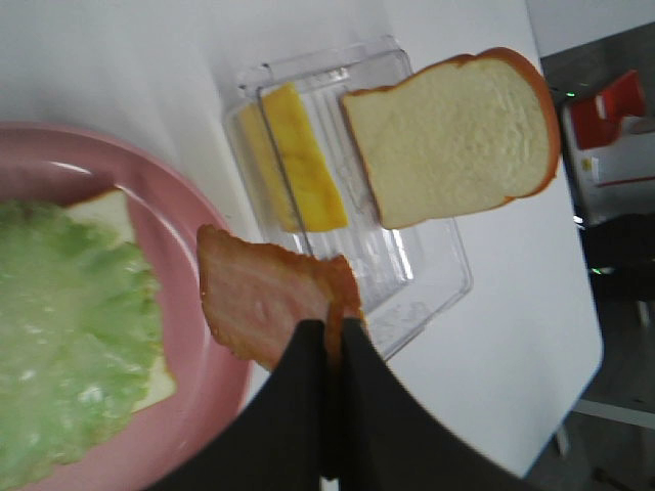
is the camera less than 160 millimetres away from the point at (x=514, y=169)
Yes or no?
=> No.
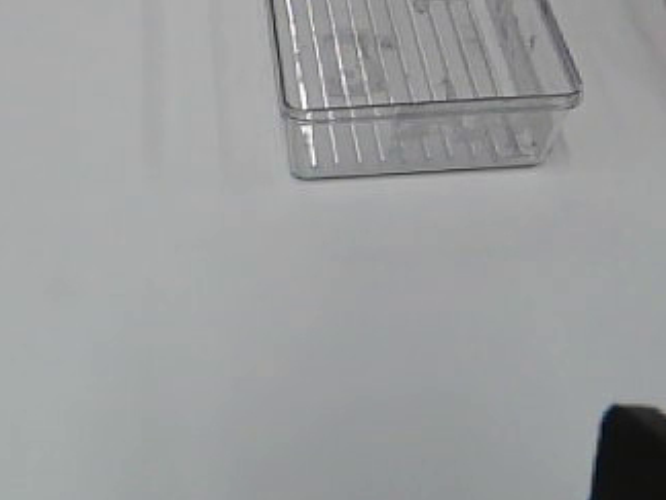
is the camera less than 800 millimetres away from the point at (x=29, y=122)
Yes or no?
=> Yes.
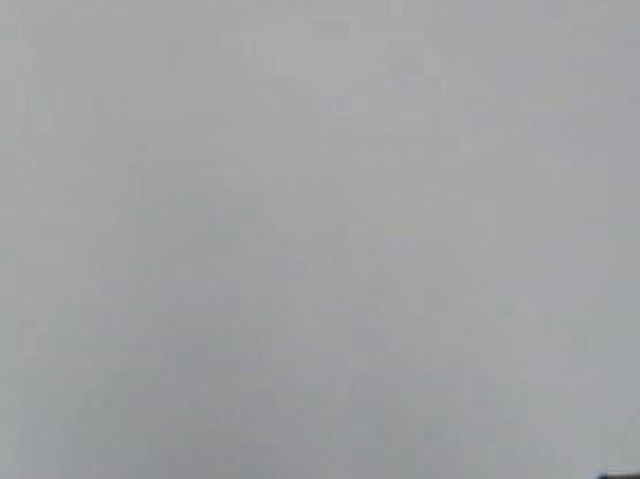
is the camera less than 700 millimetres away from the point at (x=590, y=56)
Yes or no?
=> Yes.
